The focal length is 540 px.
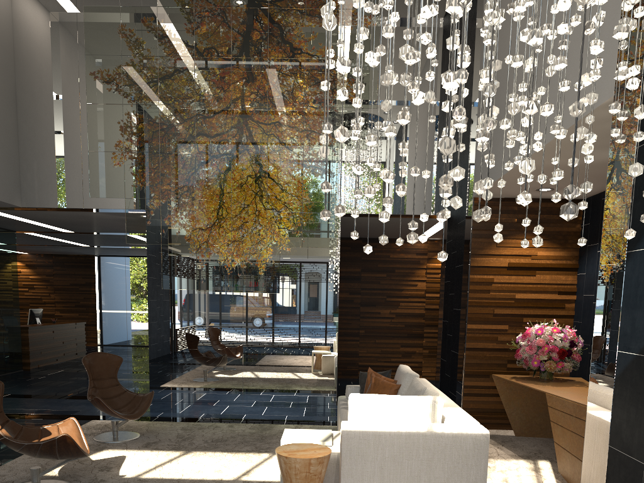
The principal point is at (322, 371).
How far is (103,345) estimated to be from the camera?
56.5ft

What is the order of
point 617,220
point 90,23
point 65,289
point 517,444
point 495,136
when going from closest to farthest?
point 617,220 → point 495,136 → point 517,444 → point 90,23 → point 65,289

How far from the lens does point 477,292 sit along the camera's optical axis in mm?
6531

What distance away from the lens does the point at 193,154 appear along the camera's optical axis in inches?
268

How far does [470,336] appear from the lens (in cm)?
659

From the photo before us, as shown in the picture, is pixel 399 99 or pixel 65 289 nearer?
pixel 399 99

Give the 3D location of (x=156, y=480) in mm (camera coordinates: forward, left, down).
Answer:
(4620, 1412, 923)

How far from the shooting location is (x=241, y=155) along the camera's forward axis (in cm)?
680

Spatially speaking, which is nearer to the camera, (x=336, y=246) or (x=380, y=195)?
(x=336, y=246)

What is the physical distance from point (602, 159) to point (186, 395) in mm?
6054

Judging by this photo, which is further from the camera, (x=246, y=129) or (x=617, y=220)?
(x=246, y=129)

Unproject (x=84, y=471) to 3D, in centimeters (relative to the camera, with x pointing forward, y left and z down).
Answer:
(480, 210, 89)

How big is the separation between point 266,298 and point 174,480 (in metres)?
3.91

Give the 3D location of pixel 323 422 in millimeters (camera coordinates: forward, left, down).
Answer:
(6997, -20, 652)

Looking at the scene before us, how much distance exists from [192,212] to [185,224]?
179 mm

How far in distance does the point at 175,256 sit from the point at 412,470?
15.1ft

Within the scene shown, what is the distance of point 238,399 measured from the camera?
26.7ft

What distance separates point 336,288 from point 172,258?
7.71 feet

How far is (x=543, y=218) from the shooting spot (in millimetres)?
6405

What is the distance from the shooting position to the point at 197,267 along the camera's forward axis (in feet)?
22.9

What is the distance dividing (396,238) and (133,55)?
5599 millimetres

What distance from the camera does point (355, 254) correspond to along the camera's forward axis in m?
10.7

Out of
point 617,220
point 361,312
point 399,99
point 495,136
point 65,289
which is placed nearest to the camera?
point 617,220
